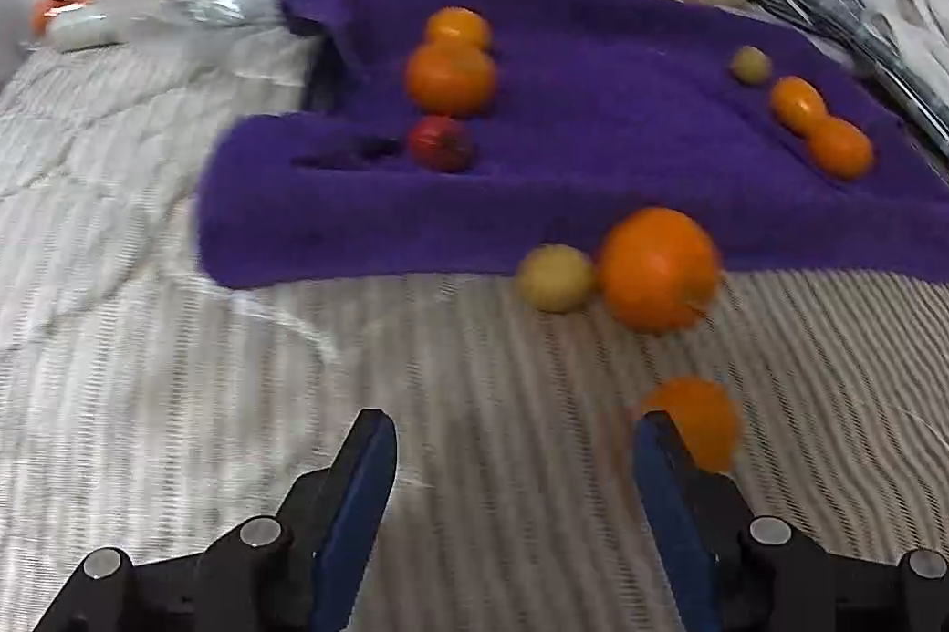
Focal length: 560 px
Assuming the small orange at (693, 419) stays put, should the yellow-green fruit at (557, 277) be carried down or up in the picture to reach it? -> down
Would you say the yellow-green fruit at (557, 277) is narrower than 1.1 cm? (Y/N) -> N.
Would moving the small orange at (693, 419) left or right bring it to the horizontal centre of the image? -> left
